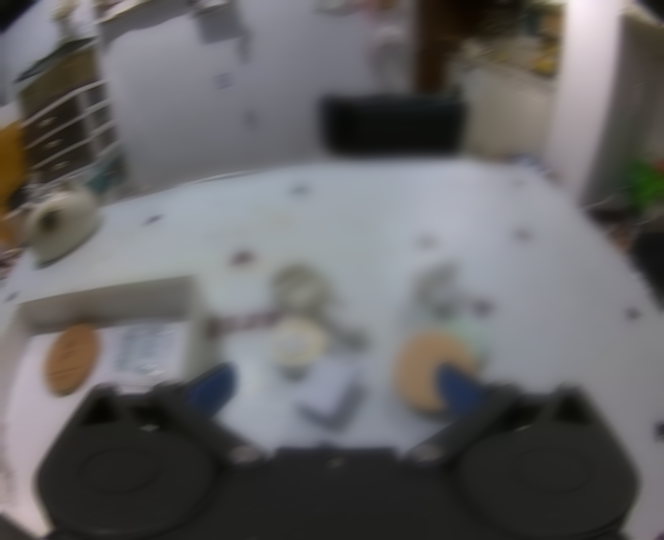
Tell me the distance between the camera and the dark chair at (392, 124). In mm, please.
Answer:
633 mm
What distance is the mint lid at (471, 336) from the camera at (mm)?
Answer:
263 mm
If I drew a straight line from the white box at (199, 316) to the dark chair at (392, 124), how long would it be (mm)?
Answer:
600 mm
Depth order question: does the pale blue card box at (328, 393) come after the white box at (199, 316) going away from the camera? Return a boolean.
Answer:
false
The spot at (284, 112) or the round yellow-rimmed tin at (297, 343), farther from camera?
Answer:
the spot at (284, 112)
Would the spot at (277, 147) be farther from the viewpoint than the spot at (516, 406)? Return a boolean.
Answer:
true
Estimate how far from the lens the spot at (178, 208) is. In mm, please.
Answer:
463 mm
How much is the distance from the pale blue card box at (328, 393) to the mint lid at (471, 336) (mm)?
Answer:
139 mm
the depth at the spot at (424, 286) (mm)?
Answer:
296 mm
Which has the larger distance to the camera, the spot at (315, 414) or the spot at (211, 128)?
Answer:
the spot at (211, 128)
